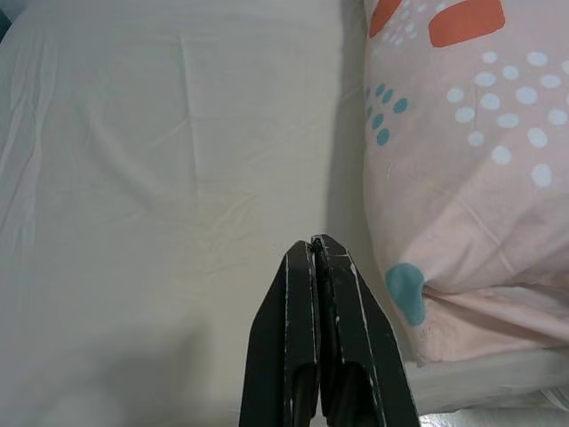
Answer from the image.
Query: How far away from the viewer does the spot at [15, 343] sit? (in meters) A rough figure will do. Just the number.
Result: 0.39
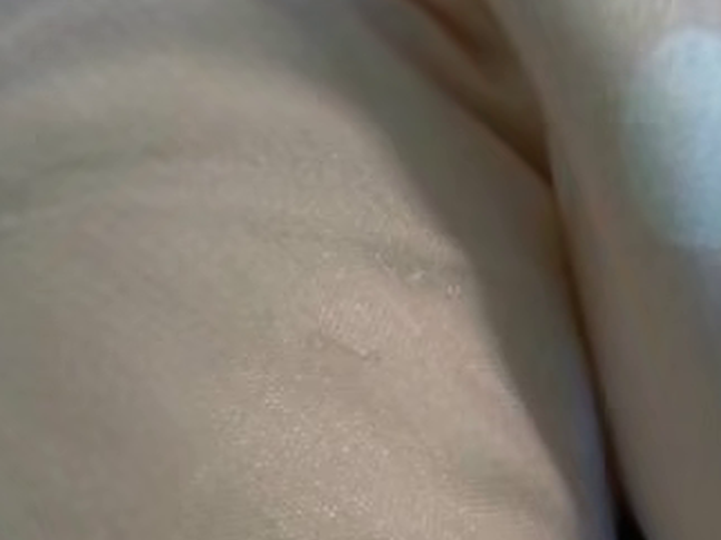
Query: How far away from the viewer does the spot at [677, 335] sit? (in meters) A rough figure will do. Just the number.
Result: 0.06
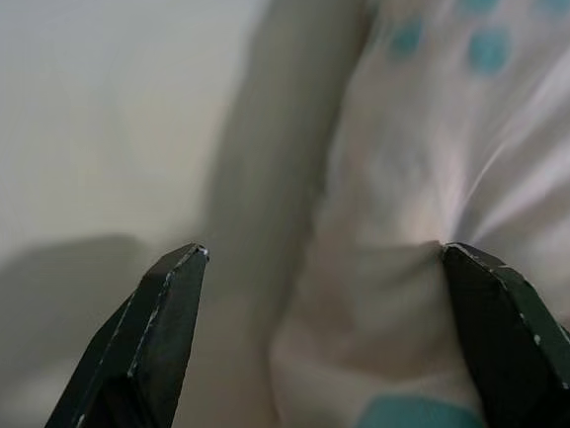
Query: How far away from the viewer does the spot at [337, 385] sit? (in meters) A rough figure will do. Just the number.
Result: 0.10
